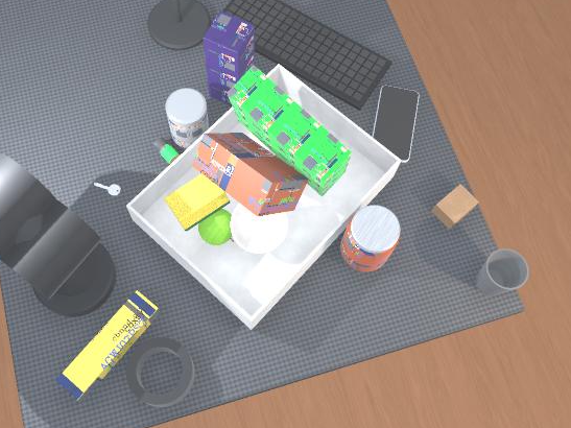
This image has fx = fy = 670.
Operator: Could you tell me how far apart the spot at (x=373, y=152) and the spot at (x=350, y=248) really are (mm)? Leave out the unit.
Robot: 213
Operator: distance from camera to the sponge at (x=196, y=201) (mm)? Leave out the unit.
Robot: 1143
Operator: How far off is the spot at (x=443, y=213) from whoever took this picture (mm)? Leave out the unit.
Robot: 1234
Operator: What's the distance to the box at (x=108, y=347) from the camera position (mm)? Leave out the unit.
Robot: 1108
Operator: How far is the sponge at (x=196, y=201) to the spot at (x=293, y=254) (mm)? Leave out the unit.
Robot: 207
